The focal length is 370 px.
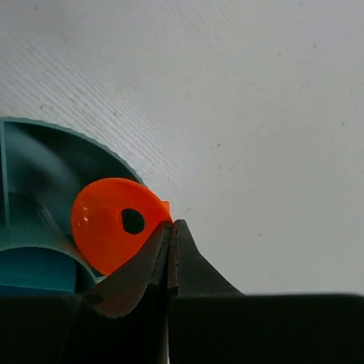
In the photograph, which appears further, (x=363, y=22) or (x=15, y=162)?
(x=363, y=22)

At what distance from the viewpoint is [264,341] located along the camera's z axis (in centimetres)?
3.1

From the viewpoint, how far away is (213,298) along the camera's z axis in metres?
0.034

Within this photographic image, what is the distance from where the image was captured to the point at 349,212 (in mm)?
424

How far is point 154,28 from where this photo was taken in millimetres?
266

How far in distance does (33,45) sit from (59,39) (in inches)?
0.66

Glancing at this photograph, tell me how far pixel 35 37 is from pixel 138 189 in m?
0.136

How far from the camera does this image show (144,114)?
272mm

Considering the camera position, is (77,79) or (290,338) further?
(77,79)

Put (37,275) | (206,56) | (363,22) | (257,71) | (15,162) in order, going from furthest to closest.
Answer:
(363,22)
(257,71)
(206,56)
(15,162)
(37,275)

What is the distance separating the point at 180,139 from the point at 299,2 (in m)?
0.175

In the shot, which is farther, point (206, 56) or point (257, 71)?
point (257, 71)

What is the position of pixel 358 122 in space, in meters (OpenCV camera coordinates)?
(0.198, -0.067, 0.406)

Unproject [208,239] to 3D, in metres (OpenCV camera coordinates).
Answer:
(0.024, 0.051, 0.323)

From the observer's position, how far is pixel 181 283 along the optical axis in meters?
0.083

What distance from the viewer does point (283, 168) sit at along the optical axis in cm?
35.6

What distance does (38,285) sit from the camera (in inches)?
5.70

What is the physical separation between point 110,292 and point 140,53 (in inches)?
8.64

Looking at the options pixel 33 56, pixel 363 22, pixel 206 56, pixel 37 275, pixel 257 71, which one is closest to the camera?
pixel 37 275

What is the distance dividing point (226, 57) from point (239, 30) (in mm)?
26

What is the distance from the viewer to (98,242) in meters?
0.168

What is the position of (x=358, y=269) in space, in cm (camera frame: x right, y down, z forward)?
(22.0, 10.9, 45.3)

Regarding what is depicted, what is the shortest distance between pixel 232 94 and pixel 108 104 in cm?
11.0
